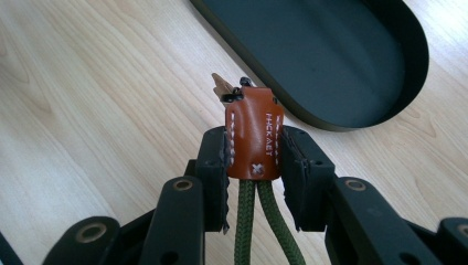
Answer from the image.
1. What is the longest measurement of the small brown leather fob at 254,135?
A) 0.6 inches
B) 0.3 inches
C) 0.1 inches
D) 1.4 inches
D
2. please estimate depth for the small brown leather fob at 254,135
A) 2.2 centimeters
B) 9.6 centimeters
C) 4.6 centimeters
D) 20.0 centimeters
B
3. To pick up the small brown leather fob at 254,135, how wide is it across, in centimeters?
2.2 centimeters.
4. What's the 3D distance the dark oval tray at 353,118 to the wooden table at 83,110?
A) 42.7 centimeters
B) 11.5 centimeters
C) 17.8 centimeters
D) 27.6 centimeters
D
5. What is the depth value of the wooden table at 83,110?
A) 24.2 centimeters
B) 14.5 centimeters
A
